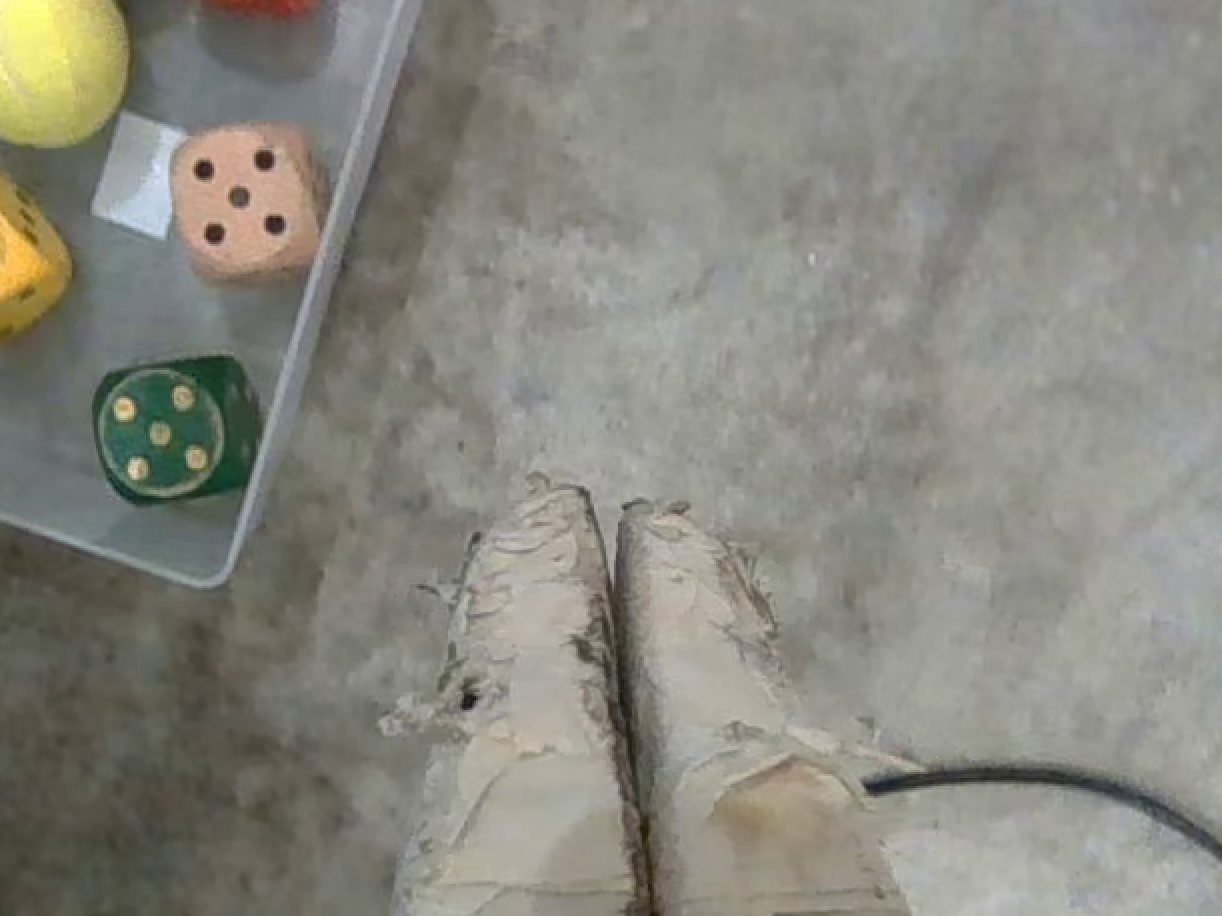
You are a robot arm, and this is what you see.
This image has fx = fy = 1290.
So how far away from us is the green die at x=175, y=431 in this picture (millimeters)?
~465 mm

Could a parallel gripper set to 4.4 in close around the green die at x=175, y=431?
yes

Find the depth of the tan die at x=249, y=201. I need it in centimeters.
~45.7 cm

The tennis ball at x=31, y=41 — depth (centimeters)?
~44.1 cm

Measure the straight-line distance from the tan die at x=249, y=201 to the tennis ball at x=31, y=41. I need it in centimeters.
~9.0 cm

